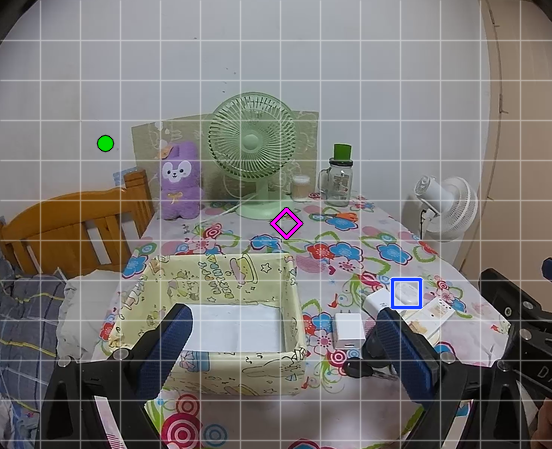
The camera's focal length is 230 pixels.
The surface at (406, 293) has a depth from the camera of 32.3 centimetres.
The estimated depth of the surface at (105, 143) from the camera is 56.2 centimetres.
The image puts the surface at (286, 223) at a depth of 58.5 centimetres.
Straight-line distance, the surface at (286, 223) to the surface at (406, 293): 34.2 centimetres.
